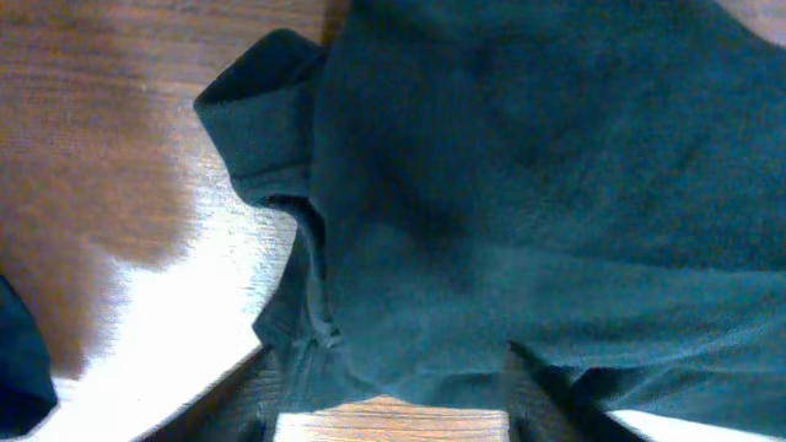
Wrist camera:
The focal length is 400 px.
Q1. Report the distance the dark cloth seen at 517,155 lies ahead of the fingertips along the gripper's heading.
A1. 4.3 centimeters

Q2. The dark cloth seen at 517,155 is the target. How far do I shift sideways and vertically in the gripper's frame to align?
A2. 3.7 centimeters to the right, 3.8 centimeters up

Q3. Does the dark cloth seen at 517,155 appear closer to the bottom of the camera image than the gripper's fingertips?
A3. no

